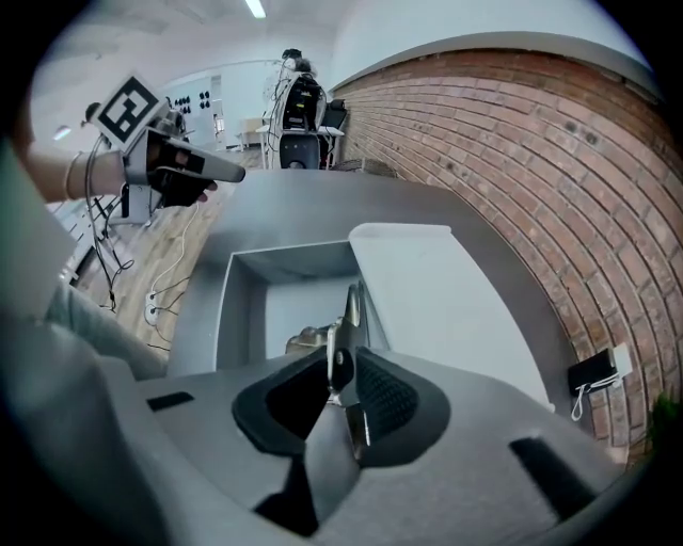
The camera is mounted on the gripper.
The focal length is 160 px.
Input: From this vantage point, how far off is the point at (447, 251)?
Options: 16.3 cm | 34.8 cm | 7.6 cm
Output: 16.3 cm
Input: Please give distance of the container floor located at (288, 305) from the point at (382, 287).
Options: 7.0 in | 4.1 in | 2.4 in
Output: 4.1 in
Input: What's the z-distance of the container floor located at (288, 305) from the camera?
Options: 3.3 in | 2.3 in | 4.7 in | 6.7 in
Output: 6.7 in
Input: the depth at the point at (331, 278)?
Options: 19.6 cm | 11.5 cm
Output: 19.6 cm
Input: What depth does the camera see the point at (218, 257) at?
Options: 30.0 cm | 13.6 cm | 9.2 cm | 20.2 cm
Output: 20.2 cm
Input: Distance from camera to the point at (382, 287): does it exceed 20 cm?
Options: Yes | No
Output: No
